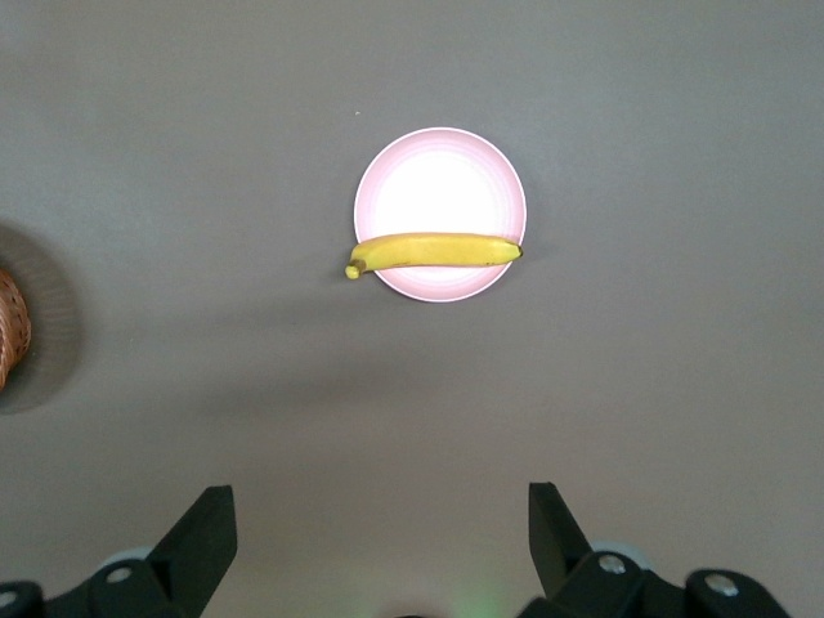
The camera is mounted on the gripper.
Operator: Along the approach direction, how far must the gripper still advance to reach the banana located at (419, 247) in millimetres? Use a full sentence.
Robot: The forward distance from the fingertips along the gripper's pointing direction to the banana located at (419, 247) is 412 millimeters.
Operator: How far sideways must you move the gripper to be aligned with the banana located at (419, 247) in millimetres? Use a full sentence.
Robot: The left/right displacement of the banana located at (419, 247) relative to the tool tip is 19 millimeters right.
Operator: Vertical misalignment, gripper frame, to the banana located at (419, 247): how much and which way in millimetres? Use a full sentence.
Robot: Viewed through the wrist-mounted camera, the banana located at (419, 247) is displaced vertically from the gripper's boresight by 84 millimeters up.
